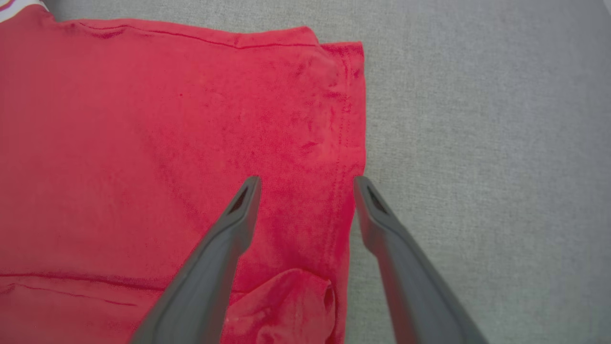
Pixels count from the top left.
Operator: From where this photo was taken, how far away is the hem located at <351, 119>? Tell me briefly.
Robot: Its depth is about 169mm.
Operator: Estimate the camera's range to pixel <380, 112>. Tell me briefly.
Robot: The depth is 174mm.
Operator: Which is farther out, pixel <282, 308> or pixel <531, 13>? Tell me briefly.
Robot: I'd go with pixel <531, 13>.
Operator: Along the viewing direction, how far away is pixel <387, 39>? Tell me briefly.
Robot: Looks like 192mm.
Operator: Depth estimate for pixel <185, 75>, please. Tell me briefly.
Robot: Maybe 179mm.
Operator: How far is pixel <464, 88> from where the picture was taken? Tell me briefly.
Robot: Roughly 182mm from the viewpoint.
